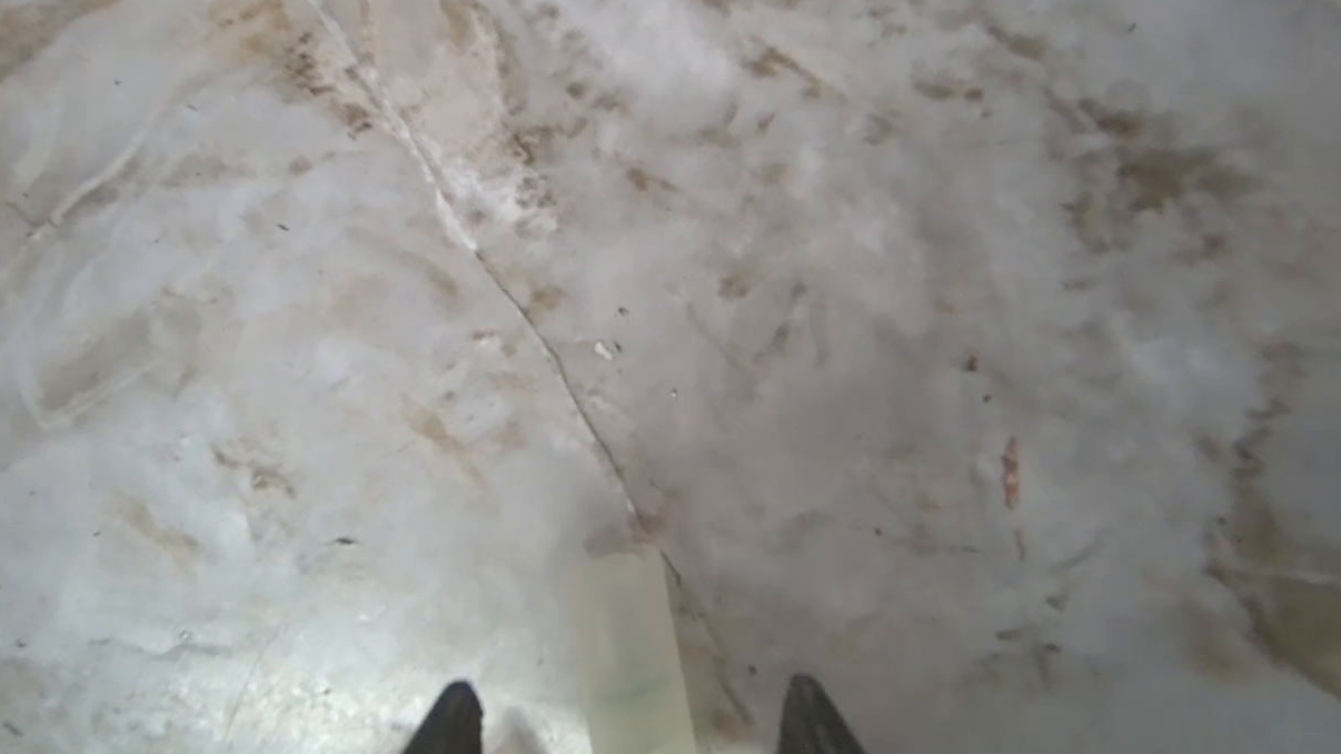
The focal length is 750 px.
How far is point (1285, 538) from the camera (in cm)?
10.3
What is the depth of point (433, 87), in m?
0.12
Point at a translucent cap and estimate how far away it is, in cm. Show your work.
Pixel: (638, 707)
Endpoints: (582, 711), (687, 693)
Apparent span = √((687 − 582)² + (711 − 693)²) = 107 px
Real span ≈ 1.7 cm
Distance = focal length × real span / apparent span = 750 × 1.7 / 107 = 11.9 cm
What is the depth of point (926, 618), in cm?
11.0
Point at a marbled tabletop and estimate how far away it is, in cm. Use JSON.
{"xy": [966, 96], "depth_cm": 11.0}
